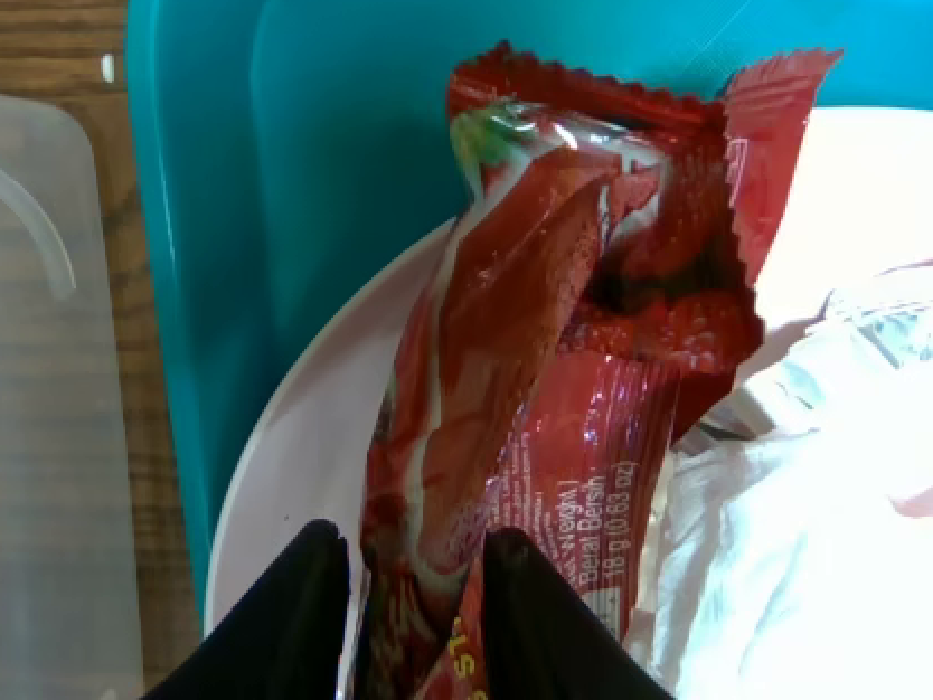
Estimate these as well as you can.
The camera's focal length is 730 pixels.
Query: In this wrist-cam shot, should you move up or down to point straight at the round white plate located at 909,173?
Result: Up
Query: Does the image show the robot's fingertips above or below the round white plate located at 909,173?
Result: Below
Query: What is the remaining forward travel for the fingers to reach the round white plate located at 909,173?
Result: ~2.3 cm
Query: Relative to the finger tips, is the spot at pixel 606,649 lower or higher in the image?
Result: Lower
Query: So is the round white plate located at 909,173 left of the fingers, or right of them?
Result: Right
